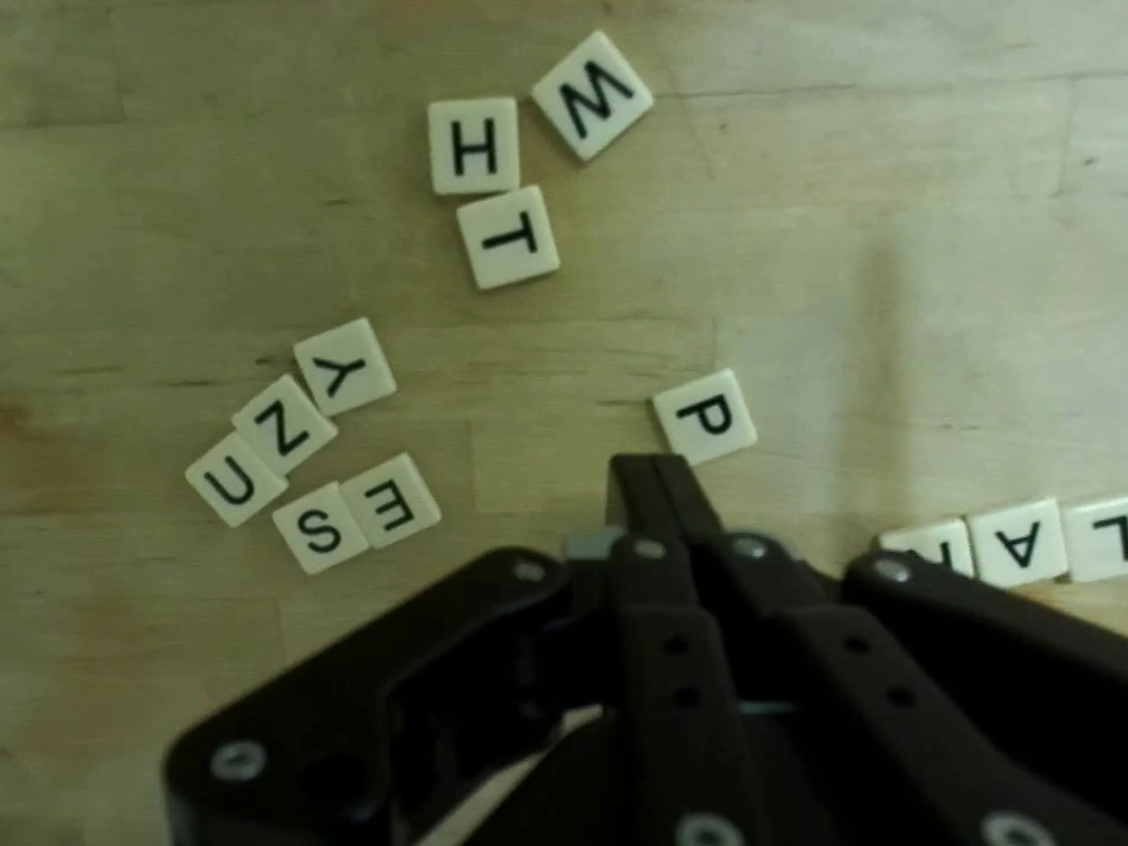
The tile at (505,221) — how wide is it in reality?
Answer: 1.9 cm
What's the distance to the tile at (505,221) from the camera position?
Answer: 18.6 cm
